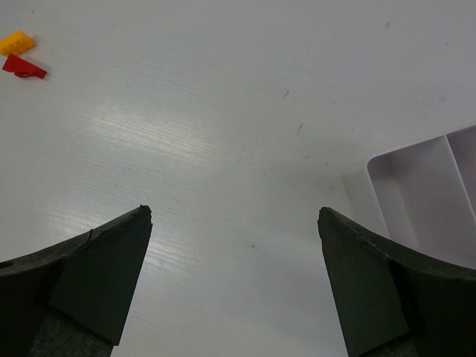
Operator: Which side should the gripper move toward to increase its distance from the tiny red lego near (22, 68)? Answer in JSON.
Robot: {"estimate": "right"}
Operator: Relative to the tiny red lego near (22, 68), how far left/right, up/down and forward/back is the orange lego near (18, 42), using the camera's directions? Answer in centimeters. Count right and up and forward as positive. Answer in JSON.
Robot: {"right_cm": -0.6, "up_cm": 2.8, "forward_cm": 0.4}
